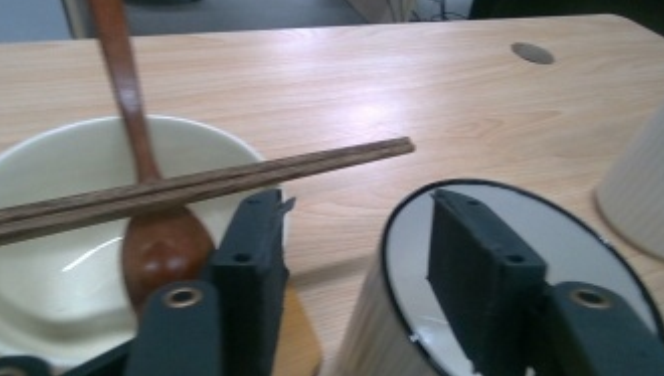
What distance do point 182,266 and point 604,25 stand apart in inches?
25.76

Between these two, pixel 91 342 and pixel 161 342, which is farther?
pixel 91 342

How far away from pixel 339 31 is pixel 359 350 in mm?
387

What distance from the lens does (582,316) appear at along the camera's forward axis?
0.209 feet

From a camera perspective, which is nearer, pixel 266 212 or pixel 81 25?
pixel 266 212

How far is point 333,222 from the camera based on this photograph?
266 millimetres

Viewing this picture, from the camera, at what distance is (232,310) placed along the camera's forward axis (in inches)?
2.92

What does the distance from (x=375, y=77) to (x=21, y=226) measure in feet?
1.053

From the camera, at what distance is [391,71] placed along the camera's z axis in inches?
16.39

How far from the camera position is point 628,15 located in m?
1.359

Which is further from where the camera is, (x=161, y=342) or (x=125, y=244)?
(x=125, y=244)

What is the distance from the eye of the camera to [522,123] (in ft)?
1.267

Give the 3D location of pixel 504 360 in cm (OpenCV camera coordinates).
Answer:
(3.0, 3.0, 7.7)

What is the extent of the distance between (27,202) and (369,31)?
384 millimetres

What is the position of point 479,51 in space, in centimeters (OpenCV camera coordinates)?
(15.9, -14.8, 48.2)

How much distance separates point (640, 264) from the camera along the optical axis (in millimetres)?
284

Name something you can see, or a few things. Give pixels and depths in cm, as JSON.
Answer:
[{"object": "brown spoon", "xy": [168, 250], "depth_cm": 17.8}]

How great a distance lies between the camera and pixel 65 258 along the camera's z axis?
19.3cm
